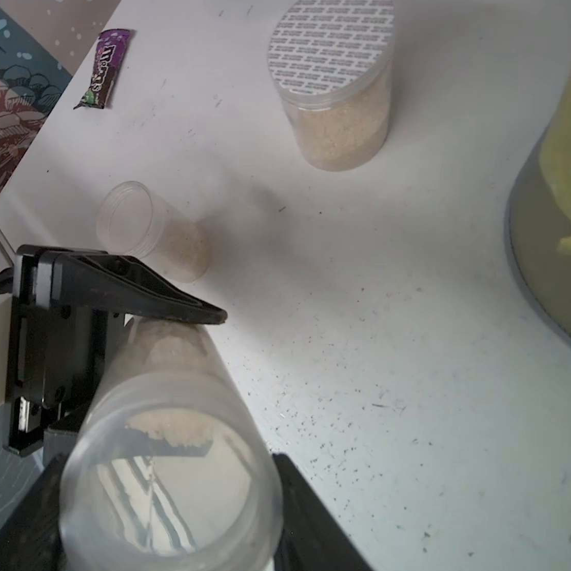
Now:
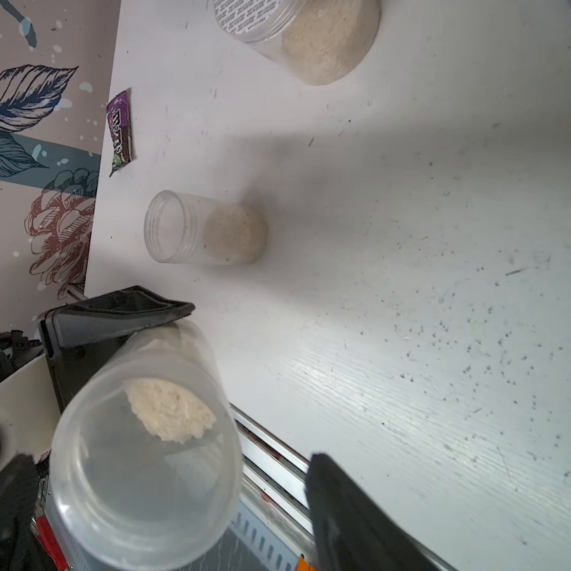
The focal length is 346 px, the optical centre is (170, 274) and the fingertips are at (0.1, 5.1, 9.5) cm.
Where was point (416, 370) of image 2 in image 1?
[277, 443]
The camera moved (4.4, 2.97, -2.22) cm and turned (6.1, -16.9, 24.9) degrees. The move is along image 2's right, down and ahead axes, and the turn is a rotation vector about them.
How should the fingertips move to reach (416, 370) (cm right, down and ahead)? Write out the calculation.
In image 1: (277, 443)
Lens distortion: small, but non-square pixels can throw off triangulation
Depth: about 27.6 cm
Right of the camera: about 19.7 cm
Down from the camera: about 7.1 cm
Offset = (right, down, depth) - fingertips = (19.7, 7.1, 27.6) - (0.1, 5.1, 9.5) = (19.6, 2.0, 18.1) cm
Between the fingers? no
